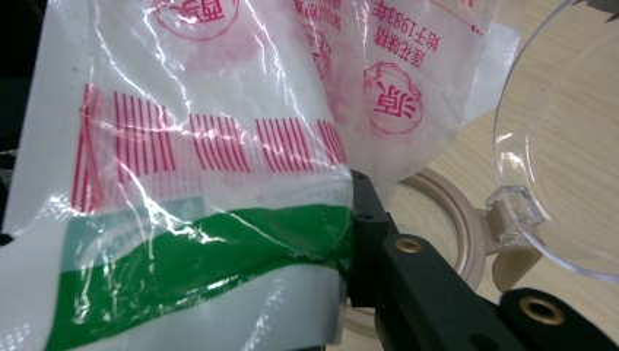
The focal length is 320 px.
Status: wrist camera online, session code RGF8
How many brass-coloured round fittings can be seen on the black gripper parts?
Two
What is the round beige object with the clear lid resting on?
A light wood-look surface
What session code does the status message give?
RGF8
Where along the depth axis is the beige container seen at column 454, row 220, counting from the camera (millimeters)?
That's 136 mm.
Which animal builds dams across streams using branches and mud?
The beaver
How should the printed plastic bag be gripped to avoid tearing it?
Gently, without pulling hard
